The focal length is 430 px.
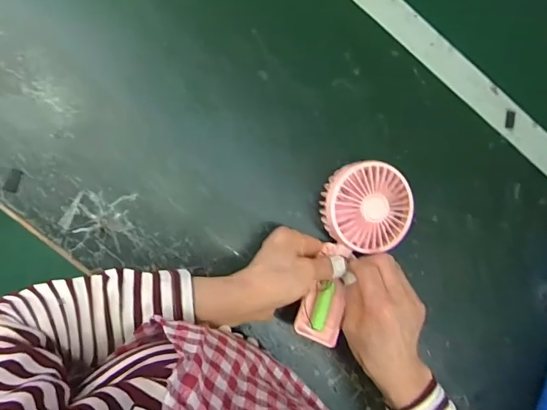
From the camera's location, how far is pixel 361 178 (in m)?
0.426

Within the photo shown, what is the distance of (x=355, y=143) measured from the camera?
482 millimetres

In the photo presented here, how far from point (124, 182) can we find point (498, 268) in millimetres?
438

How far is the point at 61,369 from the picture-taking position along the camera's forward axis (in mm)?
283

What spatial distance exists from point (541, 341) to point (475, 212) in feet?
0.561

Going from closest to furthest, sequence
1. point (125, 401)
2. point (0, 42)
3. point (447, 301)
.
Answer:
point (125, 401) < point (0, 42) < point (447, 301)

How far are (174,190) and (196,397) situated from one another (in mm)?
229

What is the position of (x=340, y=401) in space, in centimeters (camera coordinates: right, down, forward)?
(7.0, 20.8, 46.2)

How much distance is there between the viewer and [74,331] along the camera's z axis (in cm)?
33.1

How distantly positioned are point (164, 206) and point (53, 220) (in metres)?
0.108

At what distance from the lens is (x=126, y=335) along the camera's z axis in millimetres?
347

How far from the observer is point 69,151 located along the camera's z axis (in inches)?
16.28

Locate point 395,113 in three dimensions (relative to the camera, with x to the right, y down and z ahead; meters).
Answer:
(0.133, -0.101, 0.484)

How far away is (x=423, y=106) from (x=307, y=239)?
20.8 centimetres

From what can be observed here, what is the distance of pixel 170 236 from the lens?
0.431m

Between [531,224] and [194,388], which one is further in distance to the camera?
[531,224]

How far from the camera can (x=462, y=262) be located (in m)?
0.512

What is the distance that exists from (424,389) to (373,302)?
0.309 ft

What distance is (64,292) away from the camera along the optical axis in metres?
0.341

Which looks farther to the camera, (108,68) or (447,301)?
(447,301)

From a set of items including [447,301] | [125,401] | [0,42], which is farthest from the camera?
[447,301]

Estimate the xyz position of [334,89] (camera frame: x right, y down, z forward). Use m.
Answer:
(0.066, -0.126, 0.476)

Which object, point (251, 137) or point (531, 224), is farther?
point (531, 224)
